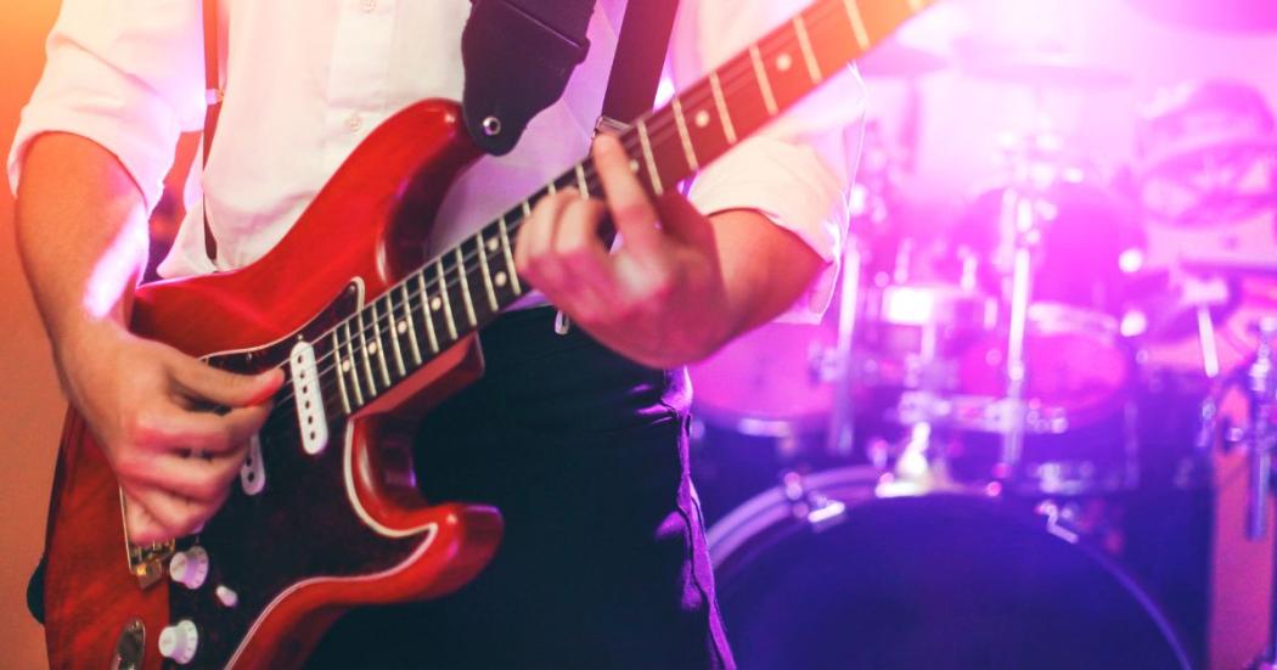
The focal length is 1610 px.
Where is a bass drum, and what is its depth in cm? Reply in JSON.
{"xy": [920, 586], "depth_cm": 191.4}
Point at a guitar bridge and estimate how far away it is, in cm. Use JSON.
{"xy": [145, 555], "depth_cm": 116.5}
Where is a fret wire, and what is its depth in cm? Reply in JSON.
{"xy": [365, 353], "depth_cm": 105.6}
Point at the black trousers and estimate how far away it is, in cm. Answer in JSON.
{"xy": [560, 518], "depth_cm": 110.3}
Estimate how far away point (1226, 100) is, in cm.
276.4
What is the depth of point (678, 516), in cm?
112.8
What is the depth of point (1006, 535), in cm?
187.6
